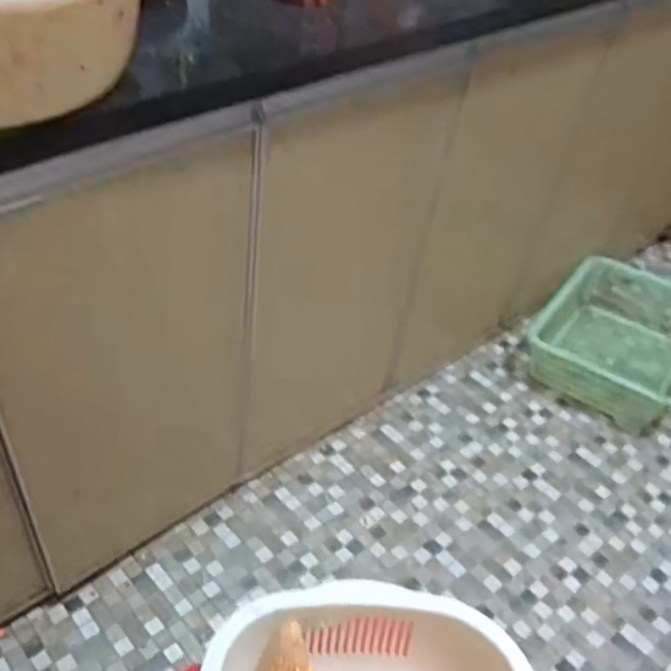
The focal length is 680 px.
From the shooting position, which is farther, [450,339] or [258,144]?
[450,339]

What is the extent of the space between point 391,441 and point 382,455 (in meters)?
0.046

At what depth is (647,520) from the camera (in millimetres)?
1360

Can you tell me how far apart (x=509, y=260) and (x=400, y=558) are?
2.166 feet

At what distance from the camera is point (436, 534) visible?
1.270m

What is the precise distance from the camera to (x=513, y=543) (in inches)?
50.50

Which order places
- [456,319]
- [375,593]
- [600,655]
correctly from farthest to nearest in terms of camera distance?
1. [456,319]
2. [600,655]
3. [375,593]

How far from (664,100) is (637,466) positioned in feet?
3.200

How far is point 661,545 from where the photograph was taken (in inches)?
51.82

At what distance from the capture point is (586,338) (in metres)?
1.745

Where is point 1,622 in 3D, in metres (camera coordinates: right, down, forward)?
(-0.540, 0.464, 0.990)

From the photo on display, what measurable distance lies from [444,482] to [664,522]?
1.388 feet

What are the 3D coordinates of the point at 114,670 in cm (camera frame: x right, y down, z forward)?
(-35.4, 53.7, 98.8)

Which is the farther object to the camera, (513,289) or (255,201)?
(513,289)

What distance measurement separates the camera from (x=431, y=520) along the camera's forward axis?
4.245ft

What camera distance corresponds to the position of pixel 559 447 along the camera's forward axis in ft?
4.854

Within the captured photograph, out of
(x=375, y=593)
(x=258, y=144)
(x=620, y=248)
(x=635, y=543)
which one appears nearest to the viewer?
(x=375, y=593)

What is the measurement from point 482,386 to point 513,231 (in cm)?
36.0

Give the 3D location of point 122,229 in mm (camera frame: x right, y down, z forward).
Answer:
(-244, -115, 778)

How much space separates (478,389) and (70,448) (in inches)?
38.82

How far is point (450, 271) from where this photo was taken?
134.6 cm

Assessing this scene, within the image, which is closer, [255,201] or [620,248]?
[255,201]

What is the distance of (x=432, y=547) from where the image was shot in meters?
1.251
